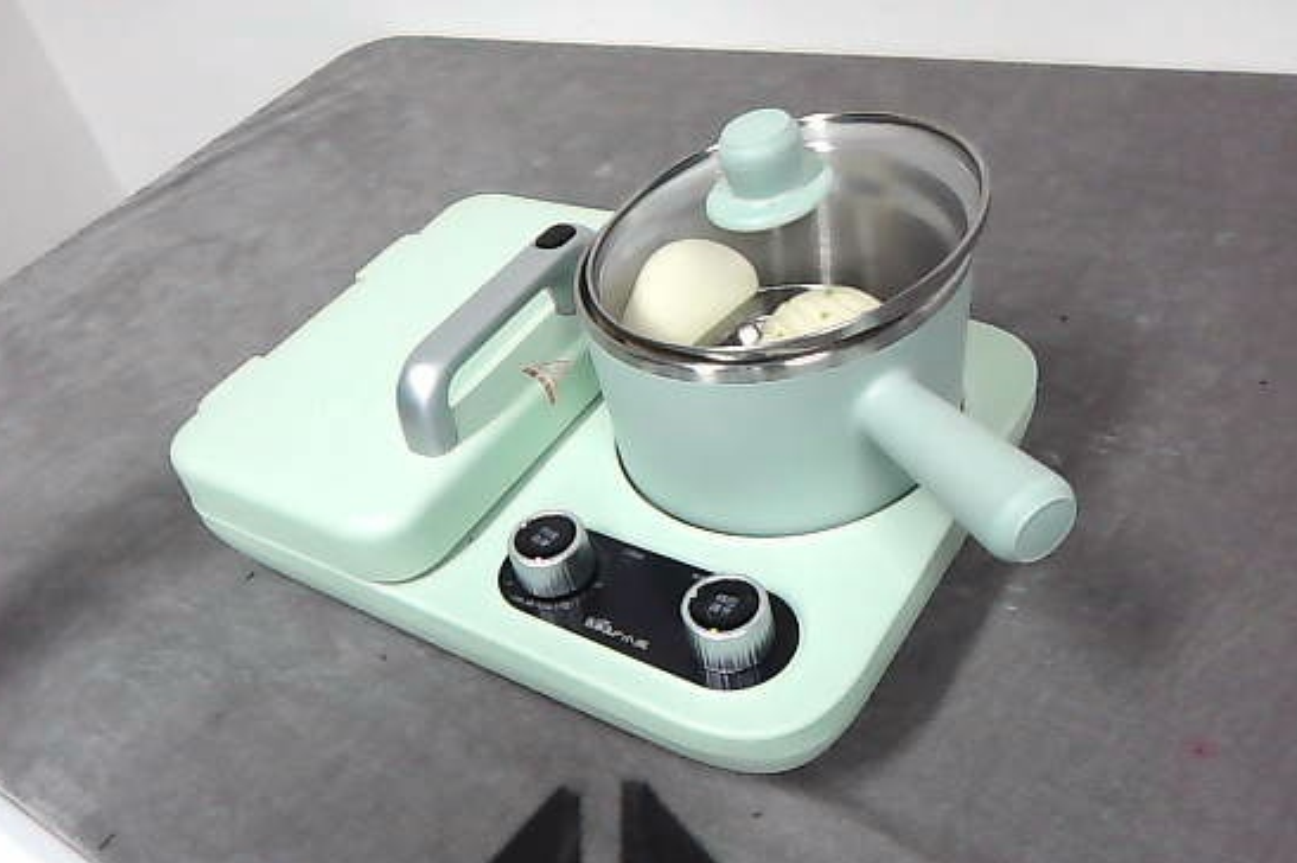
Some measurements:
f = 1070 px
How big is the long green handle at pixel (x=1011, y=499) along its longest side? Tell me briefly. About 8.5 cm.
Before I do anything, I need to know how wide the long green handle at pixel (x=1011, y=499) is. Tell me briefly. roughly 2.8 cm
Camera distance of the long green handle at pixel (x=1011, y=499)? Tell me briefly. 33.7 cm, roughly.
